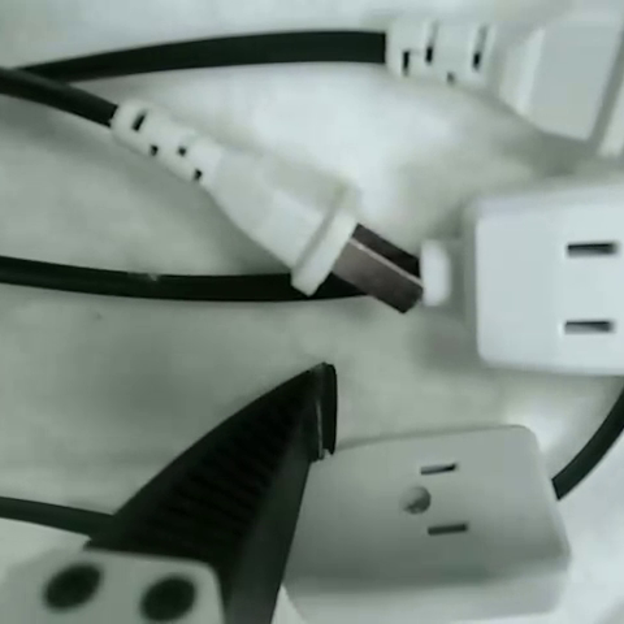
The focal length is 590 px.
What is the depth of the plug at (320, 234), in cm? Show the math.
Real size ≈ 4.5 cm
Edges: (189, 127), (410, 308)
Size in pixels = √((410 − 189)² + (308 − 127)²) = 286 px
Depth = focal length × real size / size in pixels = 590 × 4.5 / 286 = 9.3 cm
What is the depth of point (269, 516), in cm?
9.0
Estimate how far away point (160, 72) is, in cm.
10.0
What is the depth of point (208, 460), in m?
0.094
